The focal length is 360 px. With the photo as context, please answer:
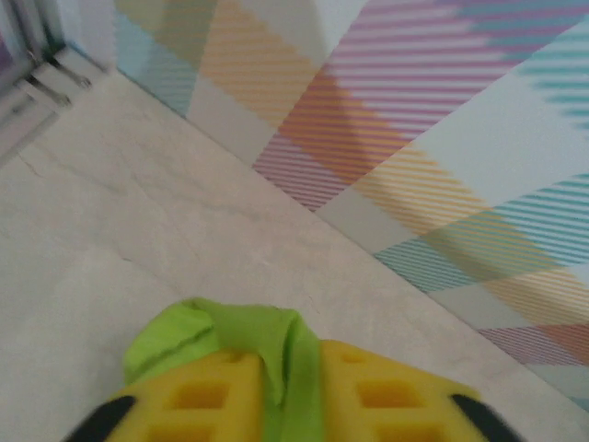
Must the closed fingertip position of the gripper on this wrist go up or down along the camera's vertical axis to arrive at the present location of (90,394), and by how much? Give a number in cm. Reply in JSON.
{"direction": "down", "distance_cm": 10.3}

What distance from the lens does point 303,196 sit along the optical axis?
15.86 inches

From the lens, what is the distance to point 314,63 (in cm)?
25.9

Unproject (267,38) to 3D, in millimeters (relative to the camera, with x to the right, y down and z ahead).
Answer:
(-16, -133, 260)

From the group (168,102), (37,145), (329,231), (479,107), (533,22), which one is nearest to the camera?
(533,22)

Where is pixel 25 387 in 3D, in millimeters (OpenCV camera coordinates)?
(-202, 126, 273)

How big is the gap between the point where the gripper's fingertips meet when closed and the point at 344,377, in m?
0.03

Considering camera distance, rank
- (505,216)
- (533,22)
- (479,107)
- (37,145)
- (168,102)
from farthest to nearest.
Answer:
(168,102), (37,145), (505,216), (479,107), (533,22)

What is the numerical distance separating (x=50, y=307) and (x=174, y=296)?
9.9cm

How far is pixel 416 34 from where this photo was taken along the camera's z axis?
0.21 meters

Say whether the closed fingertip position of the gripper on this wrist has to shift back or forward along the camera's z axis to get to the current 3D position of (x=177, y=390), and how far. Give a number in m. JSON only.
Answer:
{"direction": "back", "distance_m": 0.025}

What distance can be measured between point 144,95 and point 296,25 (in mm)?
209

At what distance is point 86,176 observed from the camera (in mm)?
333

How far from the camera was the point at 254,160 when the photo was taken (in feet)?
1.28

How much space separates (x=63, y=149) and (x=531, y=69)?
1.211 feet

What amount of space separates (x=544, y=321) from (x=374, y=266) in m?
0.18

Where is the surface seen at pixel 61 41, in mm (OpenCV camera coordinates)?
(-239, -189, 375)

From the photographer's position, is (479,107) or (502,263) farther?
(502,263)

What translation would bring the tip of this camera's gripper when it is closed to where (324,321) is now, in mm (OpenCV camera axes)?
(36, 71, 291)

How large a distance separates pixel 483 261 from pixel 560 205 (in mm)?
105

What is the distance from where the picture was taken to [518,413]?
1.474ft

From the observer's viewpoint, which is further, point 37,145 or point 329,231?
point 329,231

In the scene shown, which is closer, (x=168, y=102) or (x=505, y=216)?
(x=505, y=216)

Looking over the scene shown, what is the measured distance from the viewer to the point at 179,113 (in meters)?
0.39

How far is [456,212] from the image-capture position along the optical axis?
1.024ft

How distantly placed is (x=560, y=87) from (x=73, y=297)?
37.4 centimetres

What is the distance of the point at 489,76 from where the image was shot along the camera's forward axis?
8.28 inches
